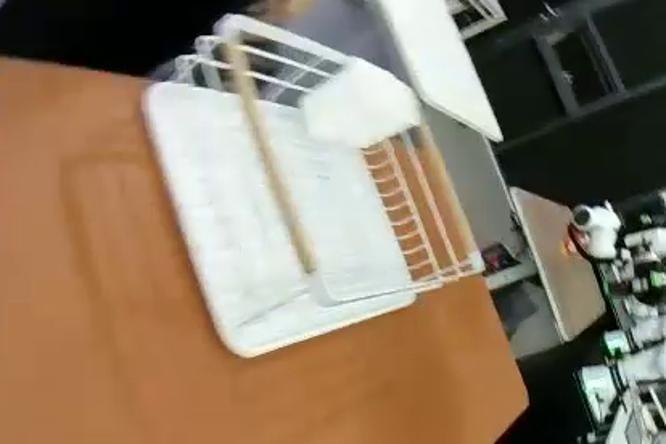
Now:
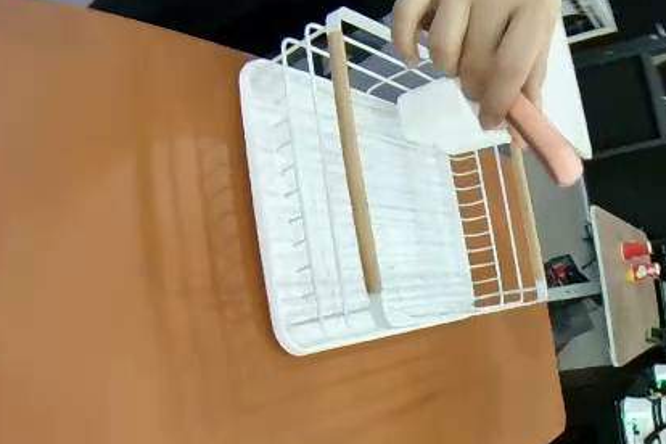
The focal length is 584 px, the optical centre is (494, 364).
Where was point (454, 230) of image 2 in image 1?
[380, 221]
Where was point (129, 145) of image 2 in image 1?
[51, 176]
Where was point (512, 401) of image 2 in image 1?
[470, 380]
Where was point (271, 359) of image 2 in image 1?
[223, 365]
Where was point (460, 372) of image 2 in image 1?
[413, 357]
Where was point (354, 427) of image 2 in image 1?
[318, 422]
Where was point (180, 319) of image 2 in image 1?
[126, 336]
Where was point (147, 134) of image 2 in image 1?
[66, 163]
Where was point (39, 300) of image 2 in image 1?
out of view
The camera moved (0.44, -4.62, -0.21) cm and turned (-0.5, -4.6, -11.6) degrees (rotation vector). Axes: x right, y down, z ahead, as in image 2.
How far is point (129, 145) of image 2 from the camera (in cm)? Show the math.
Same point in image 1: (51, 176)
Lens distortion: too large to triangulate
Depth ≈ 39.4 cm
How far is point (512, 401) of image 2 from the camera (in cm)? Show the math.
Same point in image 1: (470, 380)
Lens distortion: small
Corrected for the turn = (470, 380) rotated by (0.5, 4.6, 11.6) degrees = (514, 375)
Shift in y = 375 − 401 = -26 px
Pixels from centre = 375 − 364 = 11 px
Depth = (focal length × move down − pixels from centre × move ahead) ÷ shift = (584 × (-4.62) − 11 × (-0.21)) ÷ (-26) = (-2698.08 − (-2.31)) ÷ (-26) = -2695.77 ÷ (-26) = 103.7 cm
